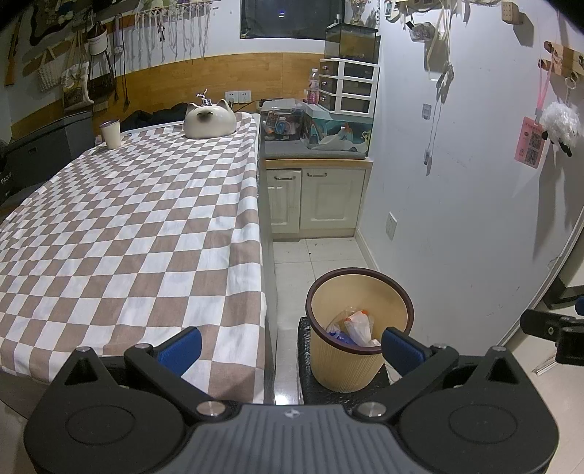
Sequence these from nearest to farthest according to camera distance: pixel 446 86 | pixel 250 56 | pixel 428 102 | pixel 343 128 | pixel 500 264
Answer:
pixel 500 264 < pixel 446 86 < pixel 428 102 < pixel 343 128 < pixel 250 56

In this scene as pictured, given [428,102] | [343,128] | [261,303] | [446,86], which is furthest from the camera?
[343,128]

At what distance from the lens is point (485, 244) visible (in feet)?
1.916

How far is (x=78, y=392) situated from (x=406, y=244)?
1122 mm

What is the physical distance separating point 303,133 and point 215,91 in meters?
0.696

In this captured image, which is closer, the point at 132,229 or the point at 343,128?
the point at 132,229

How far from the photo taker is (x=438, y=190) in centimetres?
78.0

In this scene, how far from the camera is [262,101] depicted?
1.456m

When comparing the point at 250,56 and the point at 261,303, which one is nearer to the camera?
the point at 261,303

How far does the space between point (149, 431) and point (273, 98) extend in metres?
1.862

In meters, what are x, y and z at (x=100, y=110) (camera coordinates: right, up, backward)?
(-1.341, 1.095, -1.323)

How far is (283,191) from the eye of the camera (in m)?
1.362

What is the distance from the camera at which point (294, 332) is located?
3.685ft

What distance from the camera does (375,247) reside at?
135.6 centimetres

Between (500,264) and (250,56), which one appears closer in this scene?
(500,264)

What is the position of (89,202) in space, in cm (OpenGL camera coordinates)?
(-42.6, 13.4, -44.8)

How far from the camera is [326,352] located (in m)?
0.574

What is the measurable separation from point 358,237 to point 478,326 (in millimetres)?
1009

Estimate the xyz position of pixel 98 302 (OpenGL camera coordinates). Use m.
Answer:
(-0.221, -0.041, -0.253)

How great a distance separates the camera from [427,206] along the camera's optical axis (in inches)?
33.60

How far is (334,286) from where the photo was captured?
2.212 ft

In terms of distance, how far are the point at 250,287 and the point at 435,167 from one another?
2.639 feet

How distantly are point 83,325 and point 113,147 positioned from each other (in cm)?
85.3
